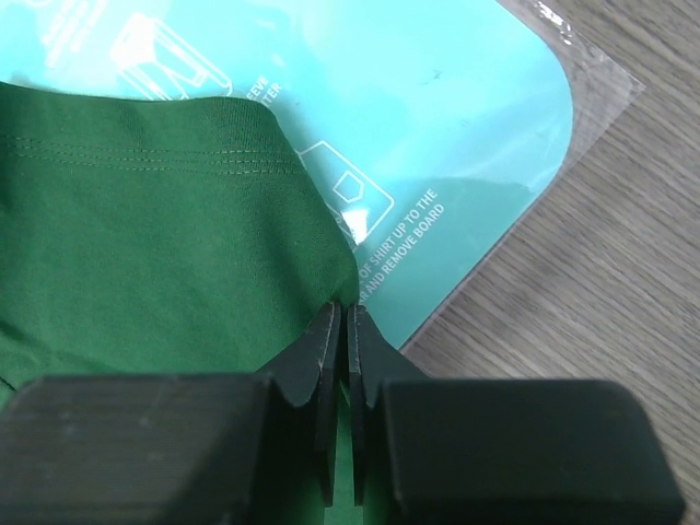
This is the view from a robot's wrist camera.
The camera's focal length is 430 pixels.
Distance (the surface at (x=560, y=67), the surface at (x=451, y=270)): 7 cm
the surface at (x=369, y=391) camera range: 8 cm
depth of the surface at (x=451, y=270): 15 cm
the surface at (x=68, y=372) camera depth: 18 cm
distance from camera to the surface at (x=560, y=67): 14 cm
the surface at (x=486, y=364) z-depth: 15 cm
